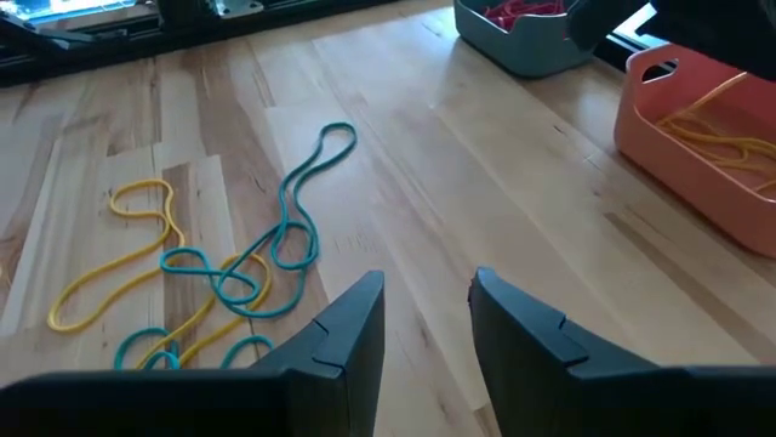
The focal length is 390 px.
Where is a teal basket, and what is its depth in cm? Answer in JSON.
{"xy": [535, 50], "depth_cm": 33.6}
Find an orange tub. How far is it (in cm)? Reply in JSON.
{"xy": [718, 188], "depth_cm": 22.0}
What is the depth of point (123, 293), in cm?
22.9
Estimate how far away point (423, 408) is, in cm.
17.8
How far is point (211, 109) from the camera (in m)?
0.36
